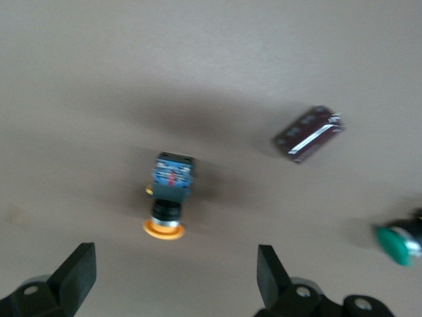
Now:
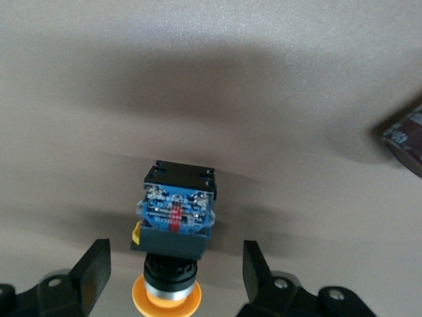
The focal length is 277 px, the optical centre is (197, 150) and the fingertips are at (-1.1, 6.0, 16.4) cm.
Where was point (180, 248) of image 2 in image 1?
[173, 195]
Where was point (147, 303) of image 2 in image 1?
[153, 230]
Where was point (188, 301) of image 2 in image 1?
[176, 230]
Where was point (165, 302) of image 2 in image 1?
[163, 228]
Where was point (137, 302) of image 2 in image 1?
[148, 228]
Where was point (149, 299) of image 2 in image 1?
[154, 228]
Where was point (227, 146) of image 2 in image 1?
[200, 145]
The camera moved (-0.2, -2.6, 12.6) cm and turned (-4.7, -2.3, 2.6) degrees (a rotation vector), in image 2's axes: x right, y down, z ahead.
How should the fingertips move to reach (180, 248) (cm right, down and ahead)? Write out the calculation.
Same point in image 1: (173, 195)
Lens distortion: small
Without the rotation = (173, 195) rotated by (4.7, 2.3, -2.6) degrees = (186, 173)
Disparity in y = 173 − 248 = -75 px
Pixels from centre = 173 − 150 = 23 px
Depth = (focal length × move down − pixels from centre × move ahead) / disparity = (277 × (-2.6) − 23 × 12.6) / (-75) = (-720.2 − 289.8) / (-75) = -1010 / (-75) = 13.5 cm
Right of the camera = (x − centre x) × depth / focal length = (180 − 197) × 13.5 / 277 = -0.8 cm
Down from the camera = (y − centre y) × depth / focal length = (248 − 150) × 13.5 / 277 = 4.8 cm
From the fingertips = (right, down, depth) − fingertips = (-0.8, 4.8, 13.5) − (-1.1, 6.0, 16.4) = (0.3, -1.2, -2.9) cm
Between the fingers? maybe
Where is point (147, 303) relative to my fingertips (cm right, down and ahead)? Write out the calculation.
Same point in image 1: (153, 230)
Lens distortion: small
Without the rotation = (153, 230) rotated by (4.7, 2.3, -2.6) degrees = (168, 207)
Disparity in y = 207 − 303 = -96 px
Pixels from centre = 207 − 150 = 57 px
Depth = (focal length × move down − pixels from centre × move ahead) / disparity = (277 × (-2.6) − 57 × 12.6) / (-96) = (-720.2 − 718.2) / (-96) = -1438.4 / (-96) = 15.0 cm
Right of the camera = (x − centre x) × depth / focal length = (147 − 197) × 15.0 / 277 = -2.7 cm
Down from the camera = (y − centre y) × depth / focal length = (303 − 150) × 15.0 / 277 = 8.3 cm
From the fingertips = (right, down, depth) − fingertips = (-2.7, 8.3, 15.0) − (-1.1, 6.0, 16.4) = (-1.6, 2.3, -1.4) cm
Between the fingers? no
